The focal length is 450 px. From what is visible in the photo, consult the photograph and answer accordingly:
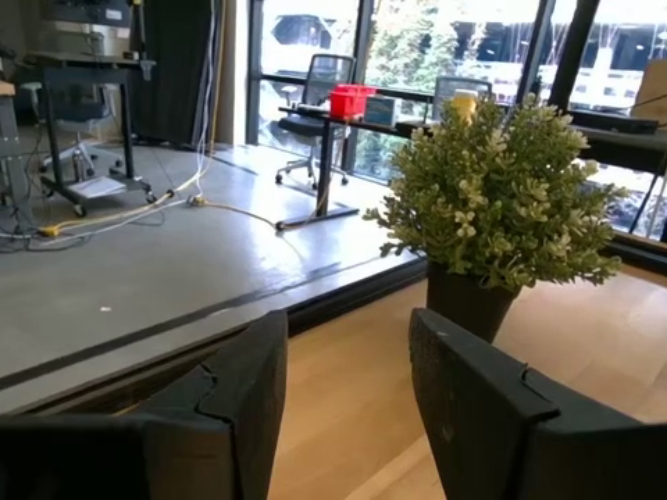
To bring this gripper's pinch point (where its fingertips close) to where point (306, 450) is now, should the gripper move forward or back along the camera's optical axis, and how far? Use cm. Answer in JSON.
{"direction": "forward", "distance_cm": 17.5}

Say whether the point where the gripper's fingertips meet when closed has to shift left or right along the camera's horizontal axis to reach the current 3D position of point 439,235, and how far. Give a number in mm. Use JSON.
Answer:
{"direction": "right", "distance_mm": 75}

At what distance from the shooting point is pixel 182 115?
11.327 ft

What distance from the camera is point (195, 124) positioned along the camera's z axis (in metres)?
3.45

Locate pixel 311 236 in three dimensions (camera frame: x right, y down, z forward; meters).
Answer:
(-0.124, -0.073, 2.528)

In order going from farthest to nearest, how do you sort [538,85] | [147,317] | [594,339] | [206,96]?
[206,96] > [538,85] > [147,317] > [594,339]

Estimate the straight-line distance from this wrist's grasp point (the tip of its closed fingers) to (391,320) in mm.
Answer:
343

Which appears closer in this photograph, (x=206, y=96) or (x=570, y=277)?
(x=570, y=277)

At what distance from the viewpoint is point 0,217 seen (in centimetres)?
229.7

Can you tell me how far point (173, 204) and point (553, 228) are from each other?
2.73m

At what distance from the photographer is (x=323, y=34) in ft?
11.51

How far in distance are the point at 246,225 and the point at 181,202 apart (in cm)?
57.2

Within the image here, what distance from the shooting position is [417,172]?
36.0cm

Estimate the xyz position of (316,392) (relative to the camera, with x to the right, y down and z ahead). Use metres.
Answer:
(-0.013, 0.107, 0.336)

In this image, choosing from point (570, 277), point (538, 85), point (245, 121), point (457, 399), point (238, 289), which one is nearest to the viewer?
point (457, 399)

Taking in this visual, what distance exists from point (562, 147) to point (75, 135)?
333.7 centimetres

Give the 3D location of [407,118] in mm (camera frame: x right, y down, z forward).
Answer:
(369, -657, 2281)

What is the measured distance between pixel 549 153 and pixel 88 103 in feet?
9.59

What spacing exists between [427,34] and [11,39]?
8.726 feet

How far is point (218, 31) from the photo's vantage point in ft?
10.89

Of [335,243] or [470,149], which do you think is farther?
[335,243]

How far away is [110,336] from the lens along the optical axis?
59.94 inches

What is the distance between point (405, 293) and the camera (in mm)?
497

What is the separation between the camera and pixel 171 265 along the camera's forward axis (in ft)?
6.68

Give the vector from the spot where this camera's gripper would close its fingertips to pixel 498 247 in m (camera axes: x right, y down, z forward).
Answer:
(0.111, -0.022, 0.211)

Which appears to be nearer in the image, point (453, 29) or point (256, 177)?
point (453, 29)

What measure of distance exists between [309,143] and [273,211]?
0.99 meters
